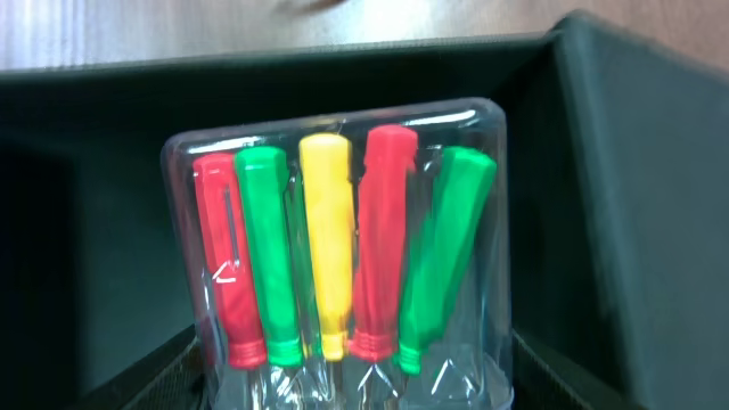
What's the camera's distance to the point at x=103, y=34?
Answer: About 16.8 cm
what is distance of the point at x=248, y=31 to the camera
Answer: About 17.5 cm
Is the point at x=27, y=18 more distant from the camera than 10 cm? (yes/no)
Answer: Yes
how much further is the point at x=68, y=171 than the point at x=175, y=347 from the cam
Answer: About 7.5 cm
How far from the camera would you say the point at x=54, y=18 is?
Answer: About 16.6 cm
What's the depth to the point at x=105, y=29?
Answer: About 16.8 cm
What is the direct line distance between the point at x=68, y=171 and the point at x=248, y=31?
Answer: About 9.9 cm
